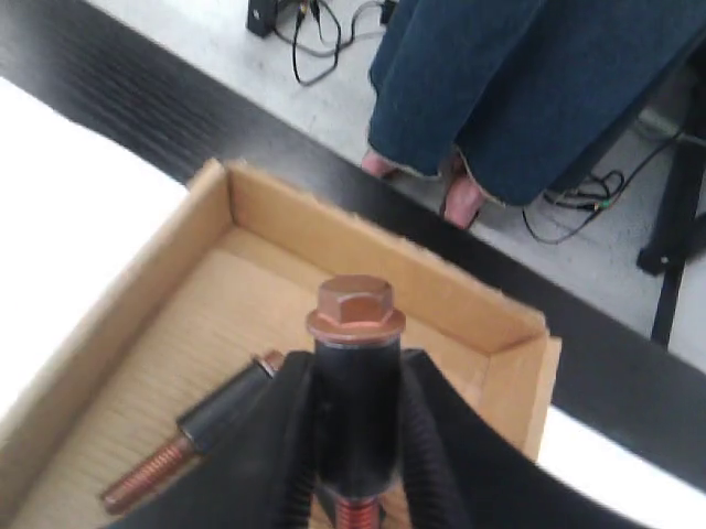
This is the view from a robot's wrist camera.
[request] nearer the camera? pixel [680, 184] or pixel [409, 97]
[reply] Pixel [409, 97].
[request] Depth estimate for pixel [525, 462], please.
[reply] About 75 millimetres.
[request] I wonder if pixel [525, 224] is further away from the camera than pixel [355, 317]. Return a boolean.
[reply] True
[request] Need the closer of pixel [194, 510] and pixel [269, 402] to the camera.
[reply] Pixel [194, 510].
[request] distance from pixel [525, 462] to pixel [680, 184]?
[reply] About 1489 millimetres.
